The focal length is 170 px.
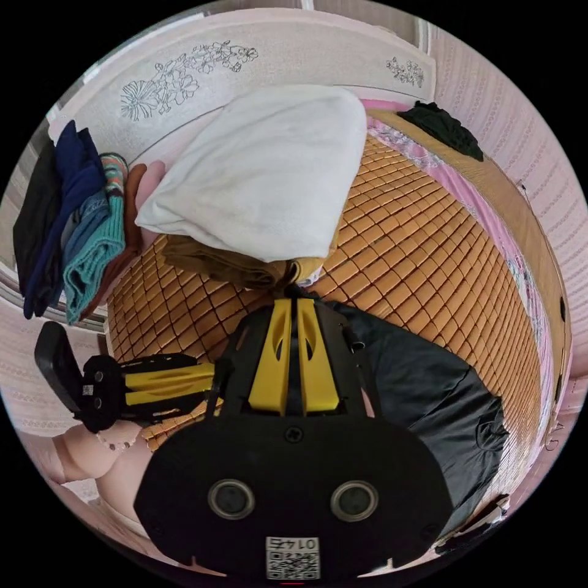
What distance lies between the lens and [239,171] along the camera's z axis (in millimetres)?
163

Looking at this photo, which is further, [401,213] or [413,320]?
[401,213]

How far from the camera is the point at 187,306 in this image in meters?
0.294

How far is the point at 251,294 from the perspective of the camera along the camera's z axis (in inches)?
11.37

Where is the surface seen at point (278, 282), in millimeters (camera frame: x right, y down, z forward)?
(-23, -24, 235)

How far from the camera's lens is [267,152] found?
0.543 ft

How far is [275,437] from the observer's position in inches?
1.71

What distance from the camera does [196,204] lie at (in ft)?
0.542

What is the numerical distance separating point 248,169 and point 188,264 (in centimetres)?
20.1

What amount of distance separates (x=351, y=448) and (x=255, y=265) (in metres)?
0.216

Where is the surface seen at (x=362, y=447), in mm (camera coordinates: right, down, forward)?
(21, 45, 39)

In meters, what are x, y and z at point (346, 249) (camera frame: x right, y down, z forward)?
(0.092, -0.090, 0.291)

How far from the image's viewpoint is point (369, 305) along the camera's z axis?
259 millimetres

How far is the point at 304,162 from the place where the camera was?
0.168 m

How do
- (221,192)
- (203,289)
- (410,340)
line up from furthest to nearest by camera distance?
(203,289), (410,340), (221,192)

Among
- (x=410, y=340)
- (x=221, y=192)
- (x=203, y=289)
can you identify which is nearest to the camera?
(x=221, y=192)

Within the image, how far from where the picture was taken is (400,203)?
31.5 centimetres

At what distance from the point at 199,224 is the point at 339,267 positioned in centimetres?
22.0

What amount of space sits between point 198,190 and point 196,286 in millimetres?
190

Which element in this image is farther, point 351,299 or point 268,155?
point 351,299

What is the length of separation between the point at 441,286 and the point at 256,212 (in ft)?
1.105

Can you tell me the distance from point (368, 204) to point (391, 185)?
4.49 inches
